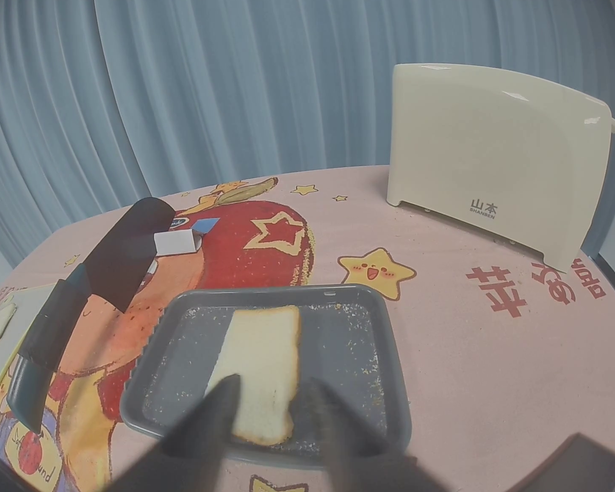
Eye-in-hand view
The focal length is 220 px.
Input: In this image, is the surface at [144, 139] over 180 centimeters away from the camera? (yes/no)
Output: No
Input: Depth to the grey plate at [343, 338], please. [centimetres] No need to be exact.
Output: 13 centimeters or so.
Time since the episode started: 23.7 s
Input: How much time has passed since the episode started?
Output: 23.7 seconds have passed since the episode started.
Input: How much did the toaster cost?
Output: Can't tell from the photo
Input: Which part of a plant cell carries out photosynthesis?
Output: The chloroplast
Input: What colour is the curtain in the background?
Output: Greyish blue
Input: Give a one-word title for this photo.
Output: Toast
